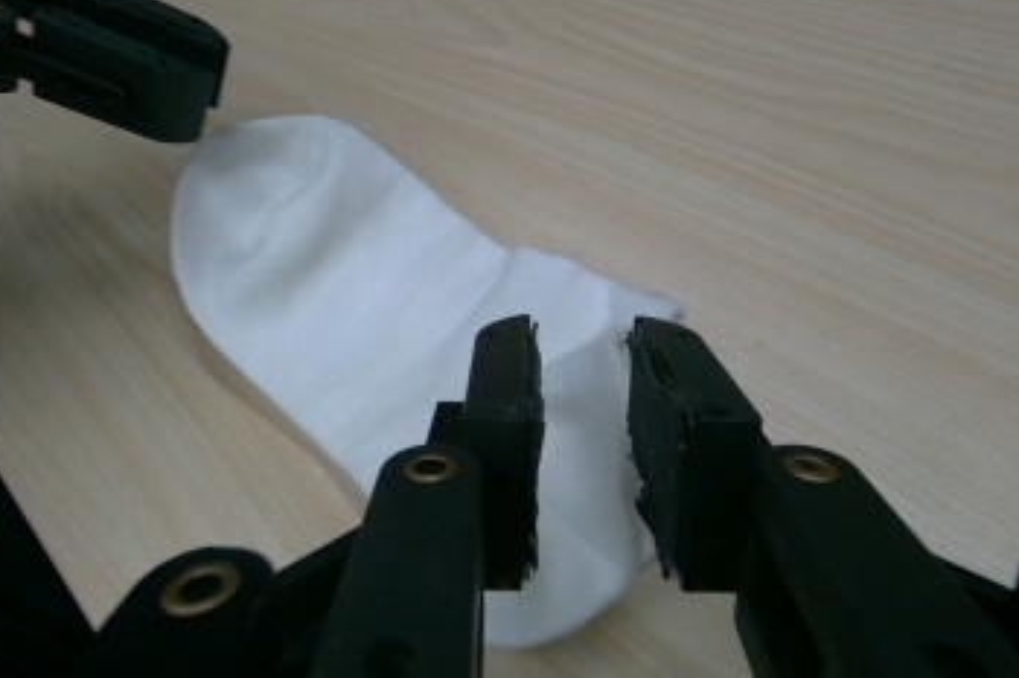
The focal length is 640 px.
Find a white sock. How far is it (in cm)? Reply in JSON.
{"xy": [345, 280], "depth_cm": 19.3}
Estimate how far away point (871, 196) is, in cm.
19.4
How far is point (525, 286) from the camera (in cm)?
18.2
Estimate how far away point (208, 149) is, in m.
0.195
